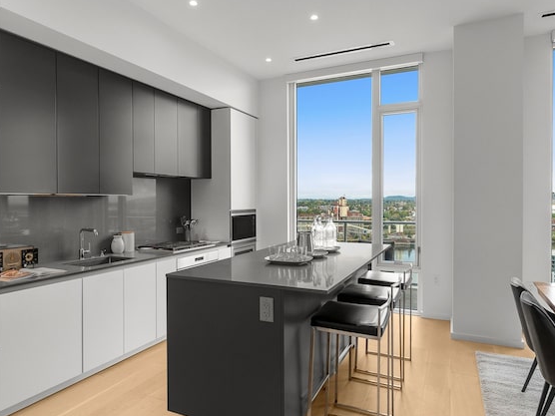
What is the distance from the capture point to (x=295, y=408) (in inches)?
86.1

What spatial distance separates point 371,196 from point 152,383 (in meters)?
3.30

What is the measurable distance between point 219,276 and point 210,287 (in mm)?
83

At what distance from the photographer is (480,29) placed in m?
3.74

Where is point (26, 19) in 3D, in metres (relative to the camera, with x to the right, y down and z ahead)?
(-1.63, -1.22, 2.44)

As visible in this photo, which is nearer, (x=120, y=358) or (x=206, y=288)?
(x=206, y=288)

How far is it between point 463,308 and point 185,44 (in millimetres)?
3910

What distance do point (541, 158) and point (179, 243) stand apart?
4086mm

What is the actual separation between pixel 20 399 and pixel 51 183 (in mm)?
1504

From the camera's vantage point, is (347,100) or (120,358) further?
(347,100)

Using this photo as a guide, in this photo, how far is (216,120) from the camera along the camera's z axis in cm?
485

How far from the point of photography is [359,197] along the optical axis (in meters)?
4.97

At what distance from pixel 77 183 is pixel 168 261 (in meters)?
1.12

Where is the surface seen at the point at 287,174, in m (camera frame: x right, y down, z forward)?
(0.14, -0.47, 5.28)

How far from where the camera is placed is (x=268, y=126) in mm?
5381

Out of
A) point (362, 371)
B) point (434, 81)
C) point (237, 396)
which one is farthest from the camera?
point (434, 81)

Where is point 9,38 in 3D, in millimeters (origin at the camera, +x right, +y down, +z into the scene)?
(-1855, -1174, 2610)

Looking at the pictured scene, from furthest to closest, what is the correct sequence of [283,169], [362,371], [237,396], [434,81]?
[283,169]
[434,81]
[362,371]
[237,396]

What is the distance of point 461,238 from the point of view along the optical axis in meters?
3.87

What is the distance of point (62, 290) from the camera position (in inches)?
106

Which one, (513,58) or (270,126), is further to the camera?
(270,126)

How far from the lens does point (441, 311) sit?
4526mm

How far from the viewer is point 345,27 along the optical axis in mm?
3801
